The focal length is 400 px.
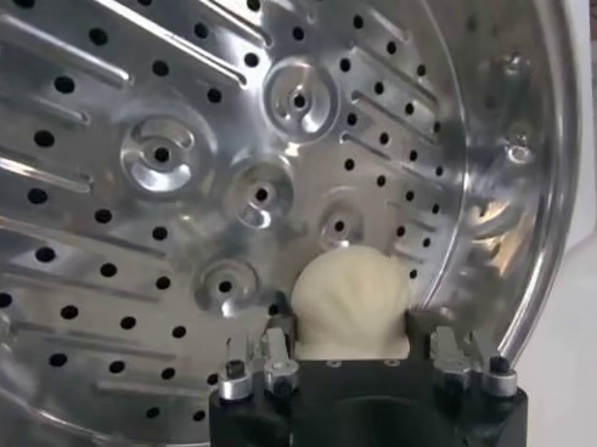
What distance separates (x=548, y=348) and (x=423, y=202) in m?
0.33

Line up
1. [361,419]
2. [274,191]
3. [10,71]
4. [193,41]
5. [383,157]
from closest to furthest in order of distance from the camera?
[361,419], [10,71], [193,41], [274,191], [383,157]

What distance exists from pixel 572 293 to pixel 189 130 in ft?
1.76

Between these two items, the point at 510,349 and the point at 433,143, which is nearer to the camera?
the point at 510,349

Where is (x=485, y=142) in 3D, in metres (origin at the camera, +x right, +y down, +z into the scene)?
(0.115, -0.050, 0.238)

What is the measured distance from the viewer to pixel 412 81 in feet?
0.76

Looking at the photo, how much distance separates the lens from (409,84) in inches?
9.04

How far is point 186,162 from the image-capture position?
0.19 meters

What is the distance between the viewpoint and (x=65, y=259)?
0.593ft

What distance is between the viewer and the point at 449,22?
0.22 metres

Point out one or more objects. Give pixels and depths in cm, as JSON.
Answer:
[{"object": "baozi", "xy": [350, 304], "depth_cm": 22.2}]

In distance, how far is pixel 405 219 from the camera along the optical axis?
0.25 m

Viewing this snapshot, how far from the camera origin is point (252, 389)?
146 mm

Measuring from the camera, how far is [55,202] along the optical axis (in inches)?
6.86

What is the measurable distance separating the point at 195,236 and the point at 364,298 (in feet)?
0.32

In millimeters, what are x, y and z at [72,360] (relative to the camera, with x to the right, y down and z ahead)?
(-103, 63, 191)

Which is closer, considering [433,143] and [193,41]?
[193,41]

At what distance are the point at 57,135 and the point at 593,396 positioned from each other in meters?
0.50
